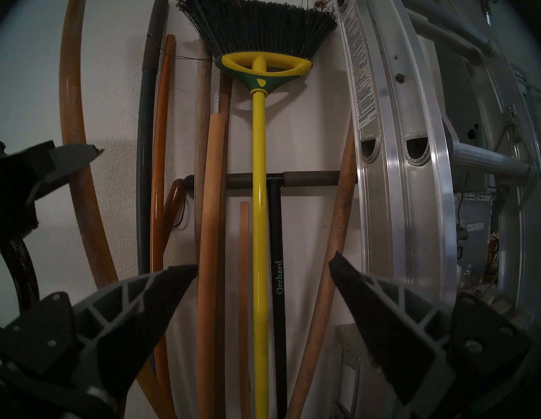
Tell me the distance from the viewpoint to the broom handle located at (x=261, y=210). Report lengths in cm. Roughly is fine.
36 centimetres, roughly.

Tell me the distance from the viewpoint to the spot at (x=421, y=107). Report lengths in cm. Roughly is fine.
24 centimetres, roughly.

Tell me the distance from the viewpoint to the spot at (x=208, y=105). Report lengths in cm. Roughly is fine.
42 centimetres, roughly.

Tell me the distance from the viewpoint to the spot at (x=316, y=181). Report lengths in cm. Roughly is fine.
48 centimetres, roughly.

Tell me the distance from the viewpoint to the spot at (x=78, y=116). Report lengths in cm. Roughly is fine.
19 centimetres, roughly.

